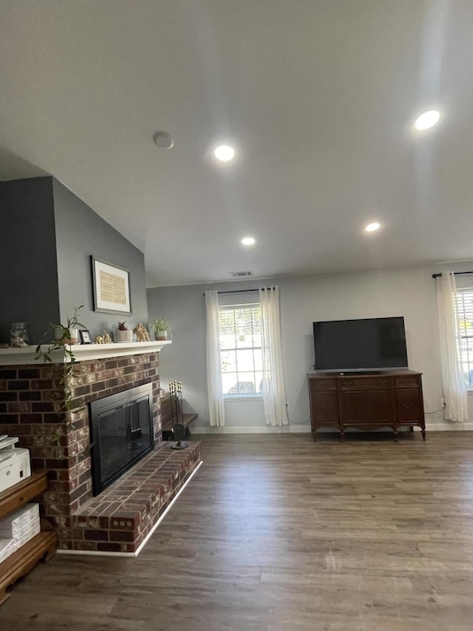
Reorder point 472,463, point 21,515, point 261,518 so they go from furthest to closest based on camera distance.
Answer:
point 472,463 > point 261,518 > point 21,515

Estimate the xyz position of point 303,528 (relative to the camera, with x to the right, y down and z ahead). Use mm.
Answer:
(496, 1578, 2239)

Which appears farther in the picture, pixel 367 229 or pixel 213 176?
pixel 367 229

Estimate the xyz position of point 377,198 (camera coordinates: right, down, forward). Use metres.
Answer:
(1.31, -1.07, 2.95)

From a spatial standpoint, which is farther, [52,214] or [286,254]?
[286,254]

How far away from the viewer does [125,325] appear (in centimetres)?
301

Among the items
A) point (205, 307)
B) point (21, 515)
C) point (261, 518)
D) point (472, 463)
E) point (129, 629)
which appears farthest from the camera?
point (205, 307)

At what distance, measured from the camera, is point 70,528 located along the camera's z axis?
2168 mm

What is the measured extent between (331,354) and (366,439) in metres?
1.23

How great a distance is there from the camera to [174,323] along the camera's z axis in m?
5.13

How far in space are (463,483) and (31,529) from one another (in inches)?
139

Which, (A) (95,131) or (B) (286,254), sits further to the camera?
(B) (286,254)

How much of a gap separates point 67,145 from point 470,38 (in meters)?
2.42

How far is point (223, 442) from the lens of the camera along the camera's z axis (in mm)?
4422

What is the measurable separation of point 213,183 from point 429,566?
304 centimetres

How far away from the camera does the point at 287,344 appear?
189 inches

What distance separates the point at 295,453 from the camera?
383cm

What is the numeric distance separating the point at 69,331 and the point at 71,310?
0.86 feet

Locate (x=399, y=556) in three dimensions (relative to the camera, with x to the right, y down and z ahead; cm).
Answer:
(102, 152, 188)

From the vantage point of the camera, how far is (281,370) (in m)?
4.71

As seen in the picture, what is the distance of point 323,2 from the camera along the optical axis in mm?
1505

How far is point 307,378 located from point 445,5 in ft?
12.9

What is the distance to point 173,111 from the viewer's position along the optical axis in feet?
6.57
